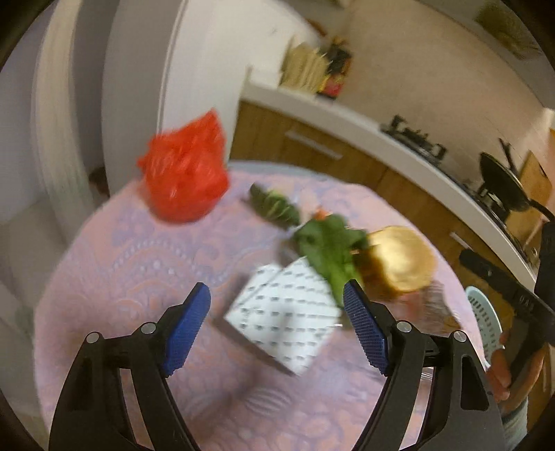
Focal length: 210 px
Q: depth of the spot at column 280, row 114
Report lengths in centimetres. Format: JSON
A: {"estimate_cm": 45.6}
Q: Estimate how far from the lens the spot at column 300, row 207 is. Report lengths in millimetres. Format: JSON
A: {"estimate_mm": 284}
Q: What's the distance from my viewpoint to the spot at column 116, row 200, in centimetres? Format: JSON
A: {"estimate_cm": 19.5}
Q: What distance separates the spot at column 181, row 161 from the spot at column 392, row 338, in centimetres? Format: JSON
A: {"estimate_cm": 21.3}
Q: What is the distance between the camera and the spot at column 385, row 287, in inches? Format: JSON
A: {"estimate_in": 7.5}
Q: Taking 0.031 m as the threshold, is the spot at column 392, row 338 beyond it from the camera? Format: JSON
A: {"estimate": true}
